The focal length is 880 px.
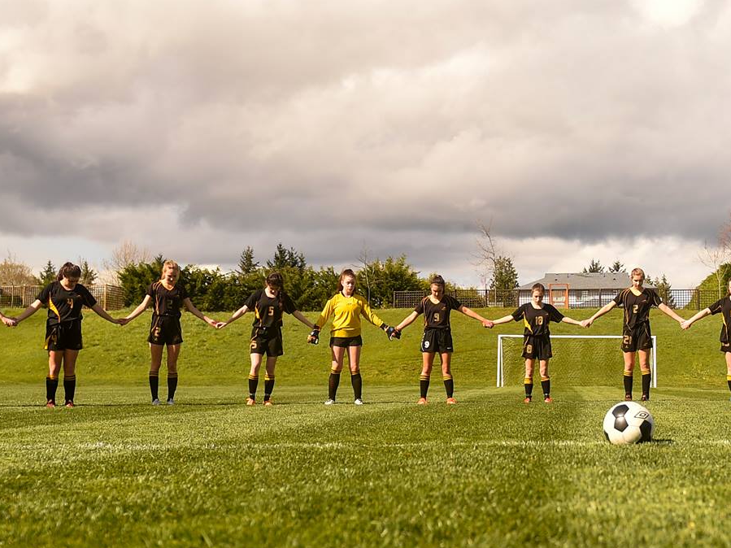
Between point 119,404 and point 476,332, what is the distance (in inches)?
943

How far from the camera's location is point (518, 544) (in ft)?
10.6

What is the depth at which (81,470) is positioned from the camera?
5.71 metres

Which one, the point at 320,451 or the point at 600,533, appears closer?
the point at 600,533

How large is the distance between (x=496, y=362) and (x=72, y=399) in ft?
67.2

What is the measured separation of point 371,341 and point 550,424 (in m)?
26.2

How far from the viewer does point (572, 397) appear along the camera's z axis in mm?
16565

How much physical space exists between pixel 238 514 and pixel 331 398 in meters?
11.6

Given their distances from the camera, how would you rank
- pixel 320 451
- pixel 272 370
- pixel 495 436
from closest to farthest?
1. pixel 320 451
2. pixel 495 436
3. pixel 272 370

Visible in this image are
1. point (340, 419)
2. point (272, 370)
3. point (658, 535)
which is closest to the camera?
point (658, 535)

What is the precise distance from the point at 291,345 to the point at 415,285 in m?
28.8

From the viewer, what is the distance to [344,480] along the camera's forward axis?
5090mm

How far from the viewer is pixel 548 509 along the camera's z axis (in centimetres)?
395

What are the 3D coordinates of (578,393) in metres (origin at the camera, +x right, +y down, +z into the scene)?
(4.81, 2.71, 19.30)

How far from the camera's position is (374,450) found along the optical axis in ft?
22.3

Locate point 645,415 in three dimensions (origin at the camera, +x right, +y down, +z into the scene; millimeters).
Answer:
(2338, 1190, 7086)

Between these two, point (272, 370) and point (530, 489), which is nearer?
point (530, 489)

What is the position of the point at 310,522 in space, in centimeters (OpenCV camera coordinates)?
(-21, 105, 378)

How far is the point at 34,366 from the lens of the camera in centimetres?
3371

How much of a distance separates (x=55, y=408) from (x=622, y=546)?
1202 cm

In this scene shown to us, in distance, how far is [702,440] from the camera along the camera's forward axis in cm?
708

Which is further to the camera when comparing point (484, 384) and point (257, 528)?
point (484, 384)

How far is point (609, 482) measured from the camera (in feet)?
15.6
